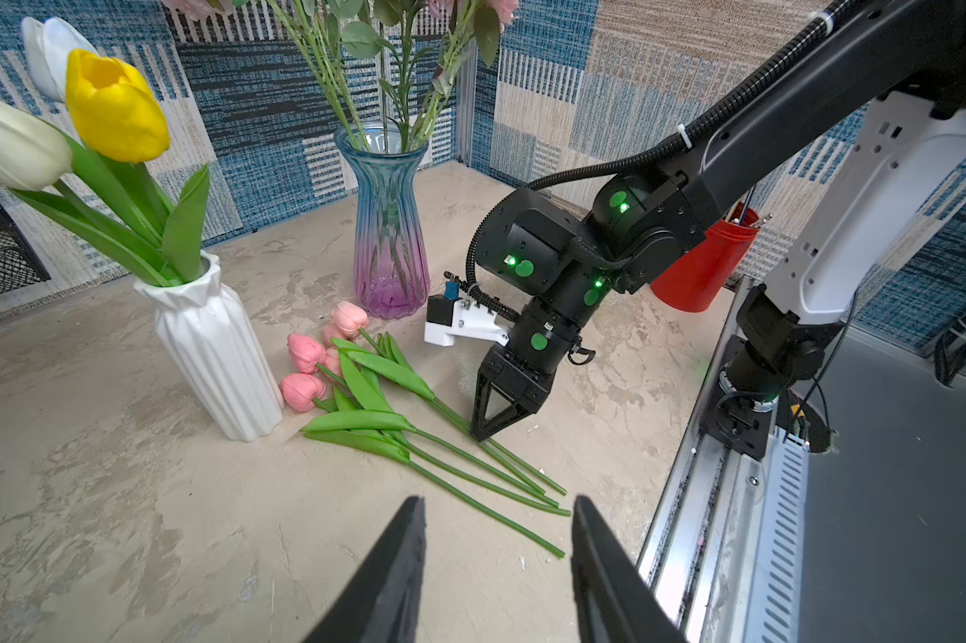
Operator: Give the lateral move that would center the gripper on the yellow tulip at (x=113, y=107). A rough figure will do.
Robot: 17 centimetres left
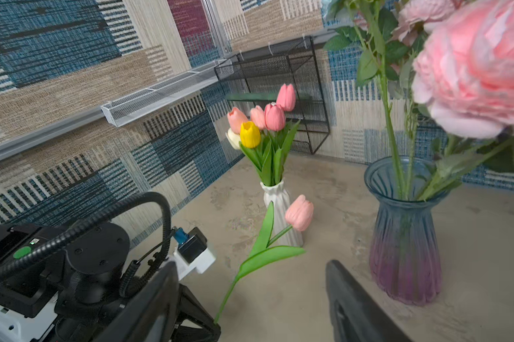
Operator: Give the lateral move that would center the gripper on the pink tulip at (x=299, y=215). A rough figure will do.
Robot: 7 centimetres right
